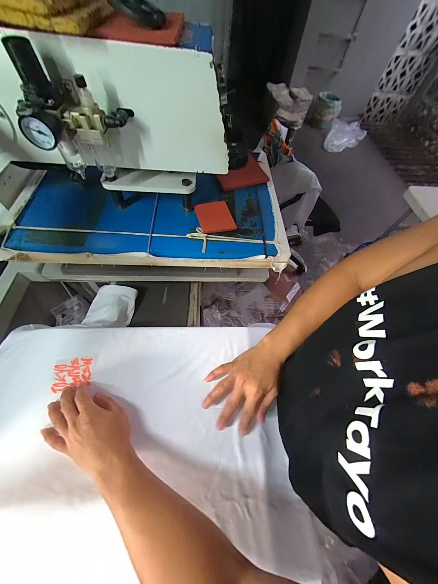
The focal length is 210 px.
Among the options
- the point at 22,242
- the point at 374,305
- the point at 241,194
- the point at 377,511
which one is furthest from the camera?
the point at 241,194

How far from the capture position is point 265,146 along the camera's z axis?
1.036 meters

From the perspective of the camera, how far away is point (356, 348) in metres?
0.220

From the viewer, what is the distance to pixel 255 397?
1.176 ft

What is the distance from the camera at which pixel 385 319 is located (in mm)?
209

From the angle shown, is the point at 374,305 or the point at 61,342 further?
the point at 61,342

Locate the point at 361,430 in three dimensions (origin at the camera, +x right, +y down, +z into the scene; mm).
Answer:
(124, 121, 181)

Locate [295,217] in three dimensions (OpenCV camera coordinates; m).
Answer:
(0.427, -0.419, 1.162)

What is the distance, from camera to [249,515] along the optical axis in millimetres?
327

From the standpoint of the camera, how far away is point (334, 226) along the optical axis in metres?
1.246

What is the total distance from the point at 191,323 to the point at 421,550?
1.653 feet

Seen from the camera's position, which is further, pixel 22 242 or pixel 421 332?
pixel 22 242

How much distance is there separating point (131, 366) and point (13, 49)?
472 mm

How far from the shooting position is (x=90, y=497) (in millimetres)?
325

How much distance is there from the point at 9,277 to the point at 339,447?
884 mm

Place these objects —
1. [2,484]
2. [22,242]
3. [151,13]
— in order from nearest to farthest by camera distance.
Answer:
[151,13] < [2,484] < [22,242]

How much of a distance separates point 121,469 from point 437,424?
0.356 metres

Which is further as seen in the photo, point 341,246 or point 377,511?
point 341,246

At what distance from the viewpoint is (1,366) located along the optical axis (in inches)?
16.21

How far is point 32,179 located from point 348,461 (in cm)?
74.1

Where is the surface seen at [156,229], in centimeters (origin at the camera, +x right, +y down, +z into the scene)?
(-13.5, -13.5, 44.7)

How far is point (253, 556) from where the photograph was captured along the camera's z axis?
0.308 meters

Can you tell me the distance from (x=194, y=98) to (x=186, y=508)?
0.570 metres
